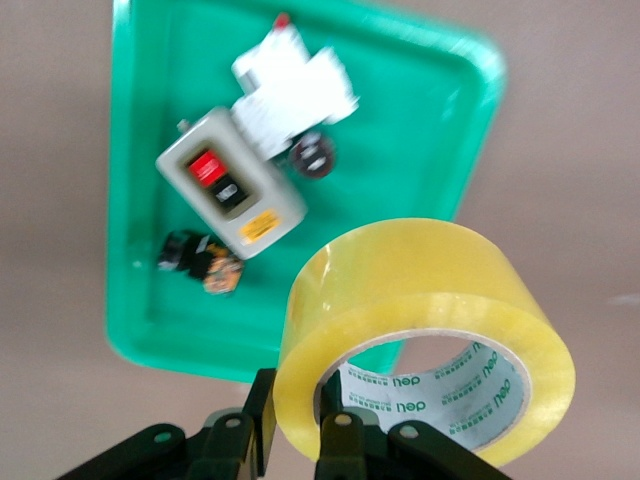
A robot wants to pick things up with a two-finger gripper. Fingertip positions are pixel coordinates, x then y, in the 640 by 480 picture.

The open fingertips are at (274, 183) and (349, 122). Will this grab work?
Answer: No

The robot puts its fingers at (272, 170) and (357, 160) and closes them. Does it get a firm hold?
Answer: No

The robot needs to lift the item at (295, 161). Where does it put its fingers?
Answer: [[277, 145], [346, 150]]

